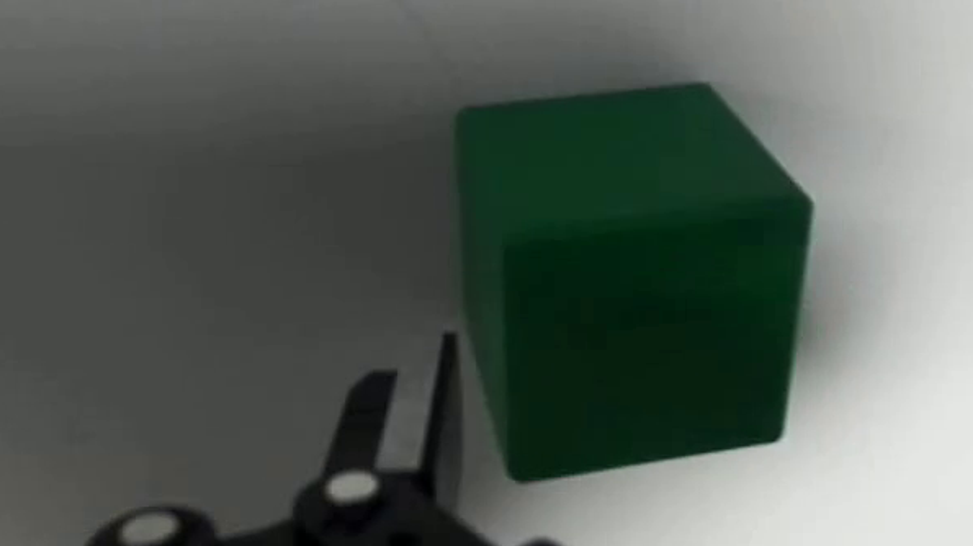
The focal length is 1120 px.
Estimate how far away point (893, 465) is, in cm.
28.4
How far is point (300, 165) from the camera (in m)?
0.208
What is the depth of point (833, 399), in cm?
26.8
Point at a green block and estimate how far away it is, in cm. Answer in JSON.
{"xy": [648, 298], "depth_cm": 17.7}
